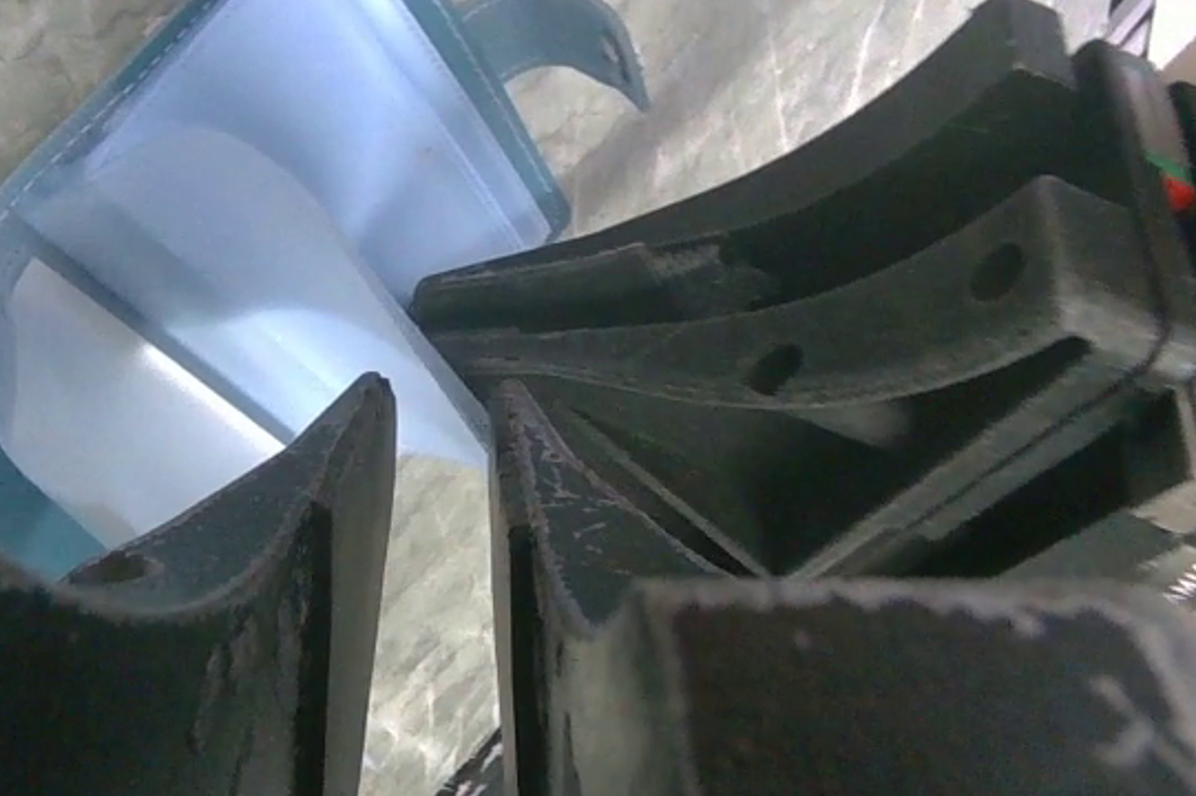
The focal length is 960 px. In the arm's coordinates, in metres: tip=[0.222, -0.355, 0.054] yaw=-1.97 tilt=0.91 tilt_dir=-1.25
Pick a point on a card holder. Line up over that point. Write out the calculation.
Card holder: pixel (321, 74)
Spot straight below the gripper: (321, 333)
Error right in the picture ≈ 0.008 m
Error up in the picture ≈ 0.045 m
Picture right, in the arm's axes = (cos(yaw), sin(yaw)) = (cos(-1.97), sin(-1.97)) = (-0.389, -0.921)
Picture up, in the arm's axes = (-sin(yaw), cos(yaw)) = (0.921, -0.389)
Move = error right * picture right + error up * picture up = 0.008 * (-0.389, -0.921) + 0.045 * (0.921, -0.389) = (0.038, -0.025) m
Target = tip + move = (0.222, -0.355) + (0.038, -0.025) = (0.260, -0.380) m
Length of the move = sqrt(0.038^2 + (-0.025)^2) = 0.045 m
Lined up before the move (within 0.02 m)? 0.045 >= 0.02, so no
